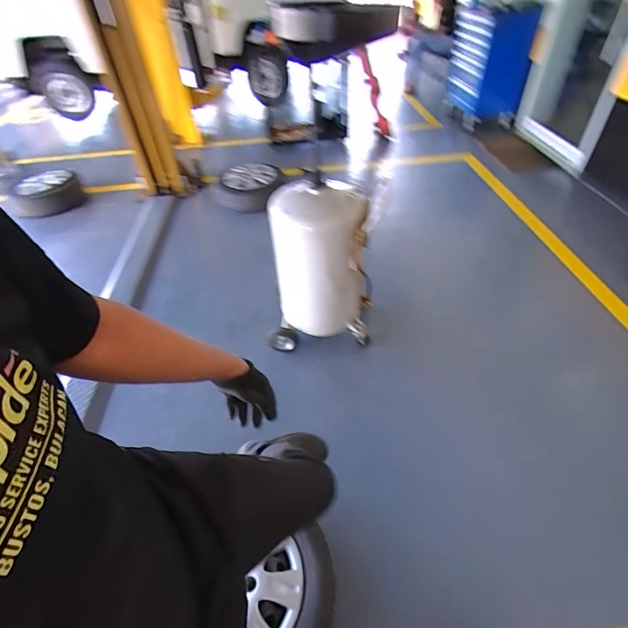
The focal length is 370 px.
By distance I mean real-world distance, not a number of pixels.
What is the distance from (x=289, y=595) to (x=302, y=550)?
0.357 feet

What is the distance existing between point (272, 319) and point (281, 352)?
0.365 metres

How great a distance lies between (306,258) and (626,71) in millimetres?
2112

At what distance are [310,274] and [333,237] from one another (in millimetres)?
306

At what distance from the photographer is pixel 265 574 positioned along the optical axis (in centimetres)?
102.5

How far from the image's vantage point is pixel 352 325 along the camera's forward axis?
169.7 centimetres

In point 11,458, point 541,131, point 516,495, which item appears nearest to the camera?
point 11,458

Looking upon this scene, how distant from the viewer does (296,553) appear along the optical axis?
3.488ft

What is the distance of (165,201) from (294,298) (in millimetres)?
1476

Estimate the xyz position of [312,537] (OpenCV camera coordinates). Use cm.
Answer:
(-0.5, 65.7, 109.9)

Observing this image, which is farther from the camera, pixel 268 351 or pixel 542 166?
pixel 542 166

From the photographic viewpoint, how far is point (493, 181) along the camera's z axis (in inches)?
89.87

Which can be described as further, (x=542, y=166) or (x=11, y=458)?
(x=542, y=166)

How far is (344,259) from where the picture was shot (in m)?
1.468

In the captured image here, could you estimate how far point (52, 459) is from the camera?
0.201 m

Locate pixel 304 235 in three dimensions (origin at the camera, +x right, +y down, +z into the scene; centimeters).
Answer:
(-3.7, -30.0, 142.4)

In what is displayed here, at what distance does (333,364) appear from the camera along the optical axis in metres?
1.784

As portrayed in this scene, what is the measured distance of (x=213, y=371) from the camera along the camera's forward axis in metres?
0.543

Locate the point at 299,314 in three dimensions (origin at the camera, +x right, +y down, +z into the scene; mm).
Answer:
(-73, 1, 1880)

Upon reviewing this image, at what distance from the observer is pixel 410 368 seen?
5.659ft

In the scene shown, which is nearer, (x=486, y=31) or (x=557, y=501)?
(x=557, y=501)

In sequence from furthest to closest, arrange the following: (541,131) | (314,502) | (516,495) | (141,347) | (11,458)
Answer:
(541,131) → (516,495) → (314,502) → (141,347) → (11,458)

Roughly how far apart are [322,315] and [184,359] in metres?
1.344
